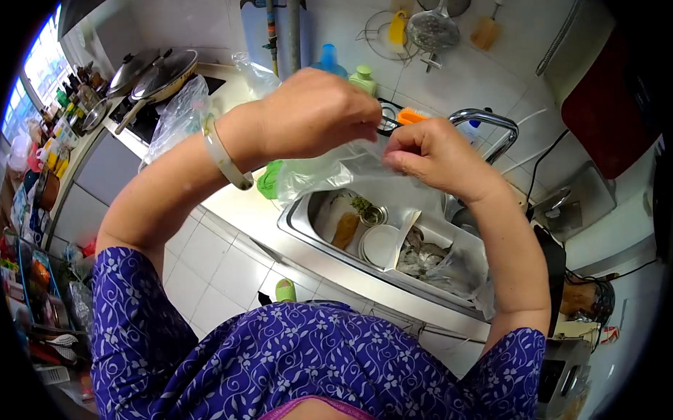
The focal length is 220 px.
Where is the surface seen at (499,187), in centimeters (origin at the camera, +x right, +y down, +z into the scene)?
(15.6, -2.1, 16.9)

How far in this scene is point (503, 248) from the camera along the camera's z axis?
187mm

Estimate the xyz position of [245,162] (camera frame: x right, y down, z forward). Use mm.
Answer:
(-76, -39, 169)

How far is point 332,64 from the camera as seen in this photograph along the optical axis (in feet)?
1.719

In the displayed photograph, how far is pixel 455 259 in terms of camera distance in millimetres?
481

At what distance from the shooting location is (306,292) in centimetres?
120.0

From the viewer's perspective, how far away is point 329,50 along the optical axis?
0.493 metres

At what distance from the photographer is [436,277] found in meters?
0.457

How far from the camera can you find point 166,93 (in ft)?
1.722

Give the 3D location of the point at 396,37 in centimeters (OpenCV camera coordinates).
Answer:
(14.9, -42.4, 40.7)

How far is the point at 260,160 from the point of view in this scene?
174 millimetres

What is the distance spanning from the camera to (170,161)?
14.3cm
